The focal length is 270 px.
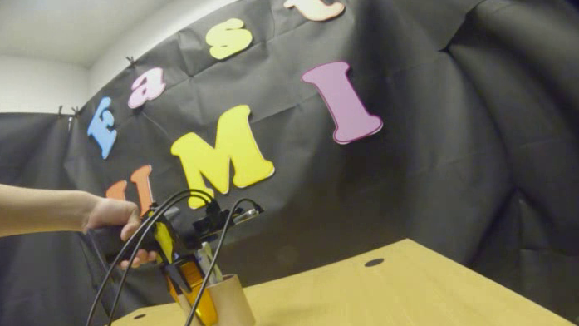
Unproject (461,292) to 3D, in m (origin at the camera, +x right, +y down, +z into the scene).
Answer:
(0.253, 0.188, 0.280)

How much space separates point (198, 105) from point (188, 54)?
1.164 ft

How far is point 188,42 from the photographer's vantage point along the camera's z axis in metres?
1.113

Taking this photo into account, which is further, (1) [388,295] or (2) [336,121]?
(2) [336,121]

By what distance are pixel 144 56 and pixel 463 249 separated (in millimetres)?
1719

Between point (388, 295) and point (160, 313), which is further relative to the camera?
point (160, 313)

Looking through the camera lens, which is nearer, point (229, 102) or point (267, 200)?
point (267, 200)

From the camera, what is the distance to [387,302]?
348 mm

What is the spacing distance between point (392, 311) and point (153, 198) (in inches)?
38.83

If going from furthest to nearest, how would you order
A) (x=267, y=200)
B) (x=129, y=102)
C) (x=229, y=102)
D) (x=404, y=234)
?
(x=129, y=102) → (x=229, y=102) → (x=267, y=200) → (x=404, y=234)

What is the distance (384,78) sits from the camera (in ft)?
2.510

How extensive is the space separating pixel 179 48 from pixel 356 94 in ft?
2.956

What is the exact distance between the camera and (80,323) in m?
0.760

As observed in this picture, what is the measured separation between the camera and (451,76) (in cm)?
68.7

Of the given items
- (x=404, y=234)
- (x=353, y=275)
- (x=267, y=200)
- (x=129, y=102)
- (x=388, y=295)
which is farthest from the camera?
(x=129, y=102)

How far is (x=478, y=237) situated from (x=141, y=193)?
1256 mm

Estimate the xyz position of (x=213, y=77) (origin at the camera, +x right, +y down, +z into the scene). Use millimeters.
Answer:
(-298, -411, 1017)

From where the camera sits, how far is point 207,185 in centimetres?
89.9

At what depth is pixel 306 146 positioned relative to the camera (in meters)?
0.802

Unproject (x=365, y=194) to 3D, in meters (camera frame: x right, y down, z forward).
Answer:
(0.221, 0.095, 0.747)

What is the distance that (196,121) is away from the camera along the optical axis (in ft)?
3.231

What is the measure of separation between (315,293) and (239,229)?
1.282ft

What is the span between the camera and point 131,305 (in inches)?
36.22
